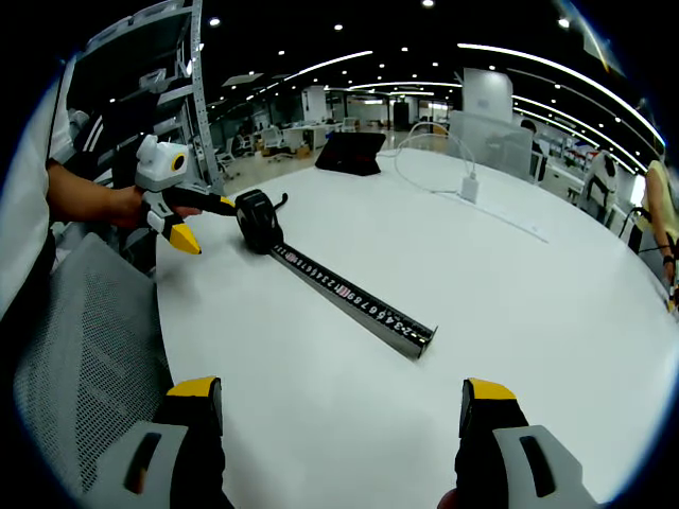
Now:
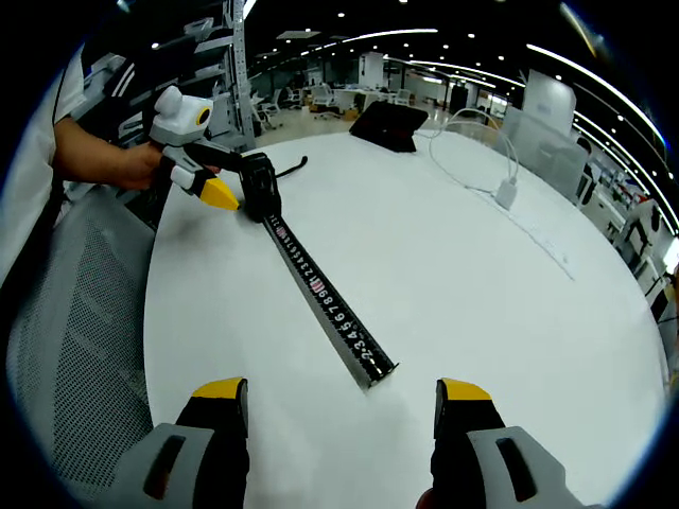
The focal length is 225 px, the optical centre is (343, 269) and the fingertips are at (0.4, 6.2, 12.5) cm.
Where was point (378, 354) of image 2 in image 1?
[416, 328]
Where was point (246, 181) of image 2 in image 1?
[248, 217]
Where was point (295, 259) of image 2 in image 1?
[313, 276]
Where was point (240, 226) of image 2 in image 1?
[245, 260]
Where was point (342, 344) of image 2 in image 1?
[382, 329]
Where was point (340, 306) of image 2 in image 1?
[370, 302]
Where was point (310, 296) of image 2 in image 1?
[340, 301]
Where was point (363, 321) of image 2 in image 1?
[395, 307]
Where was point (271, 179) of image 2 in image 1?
[271, 212]
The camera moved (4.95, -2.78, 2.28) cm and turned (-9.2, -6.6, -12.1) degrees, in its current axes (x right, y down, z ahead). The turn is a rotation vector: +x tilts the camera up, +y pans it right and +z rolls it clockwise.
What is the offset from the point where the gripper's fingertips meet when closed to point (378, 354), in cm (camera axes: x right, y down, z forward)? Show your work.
Same point in image 1: (416, 328)
Lens distortion: small
Corrected for the turn = (416, 328) rotated by (9.2, 6.6, 12.1) degrees = (432, 309)
Disparity in x = 432 - 378 = 54 px
Pixels from centre = 432 - 343 = 89 px
Depth = (focal length * move right - pixels from centre * move ahead) / disparity = (225 * 4.95 - 89 * 2.28) / 54 = (1113.75 - 202.92) / 54 = 910.83 / 54 = 16.9 cm
Right of the camera: about 2.8 cm
Down from the camera: about 6.7 cm
From the fingertips = (right, down, depth) - fingertips = (2.8, 6.7, 16.9) - (0.4, 6.2, 12.5) = (2.4, 0.5, 4.4) cm
Between the fingers? no
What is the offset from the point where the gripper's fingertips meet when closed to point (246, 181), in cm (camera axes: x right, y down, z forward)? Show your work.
Same point in image 1: (248, 217)
Lens distortion: too large to triangulate
Depth: about 26.1 cm
Right of the camera: about -12.7 cm
Down from the camera: about -11.6 cm
From the fingertips = (right, down, depth) - fingertips = (-12.7, -11.6, 26.1) - (0.4, 6.2, 12.5) = (-13.1, -17.8, 13.6) cm
Between the fingers? no
